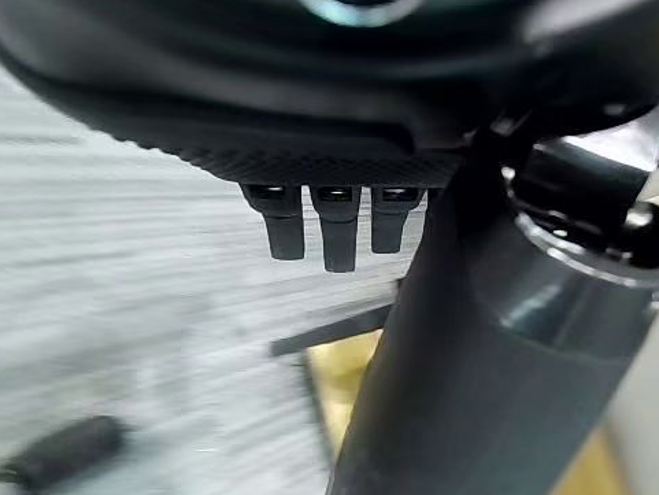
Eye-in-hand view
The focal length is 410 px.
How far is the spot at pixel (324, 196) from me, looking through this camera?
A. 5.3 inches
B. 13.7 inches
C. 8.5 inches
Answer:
A. 5.3 inches
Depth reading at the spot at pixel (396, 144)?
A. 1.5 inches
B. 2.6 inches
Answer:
B. 2.6 inches
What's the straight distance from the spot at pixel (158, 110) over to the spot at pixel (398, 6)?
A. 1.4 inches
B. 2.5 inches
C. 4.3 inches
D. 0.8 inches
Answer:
A. 1.4 inches
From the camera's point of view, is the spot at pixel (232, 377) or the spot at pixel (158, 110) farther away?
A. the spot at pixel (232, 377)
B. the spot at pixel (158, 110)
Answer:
A. the spot at pixel (232, 377)
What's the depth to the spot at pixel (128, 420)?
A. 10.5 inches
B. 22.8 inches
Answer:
B. 22.8 inches
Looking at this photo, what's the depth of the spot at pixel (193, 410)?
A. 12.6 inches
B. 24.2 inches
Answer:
B. 24.2 inches
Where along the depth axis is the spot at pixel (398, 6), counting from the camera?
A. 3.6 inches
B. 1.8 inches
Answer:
B. 1.8 inches
